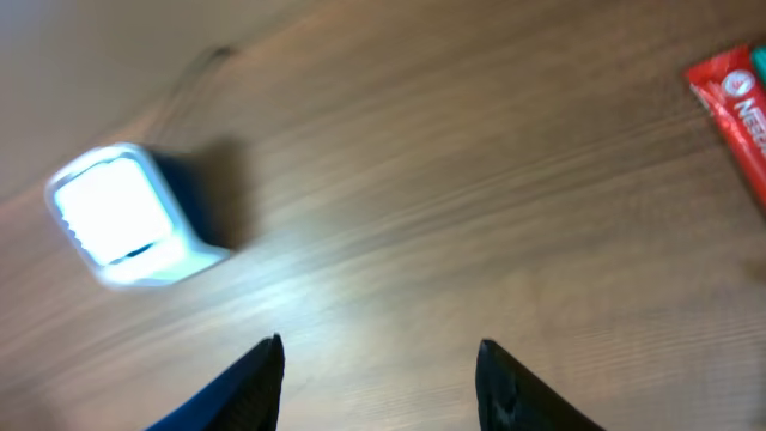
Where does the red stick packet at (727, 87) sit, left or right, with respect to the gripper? right
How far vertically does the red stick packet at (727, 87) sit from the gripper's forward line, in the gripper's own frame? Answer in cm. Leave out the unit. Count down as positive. -4.1
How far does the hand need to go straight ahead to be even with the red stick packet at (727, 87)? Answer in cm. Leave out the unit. 19.6
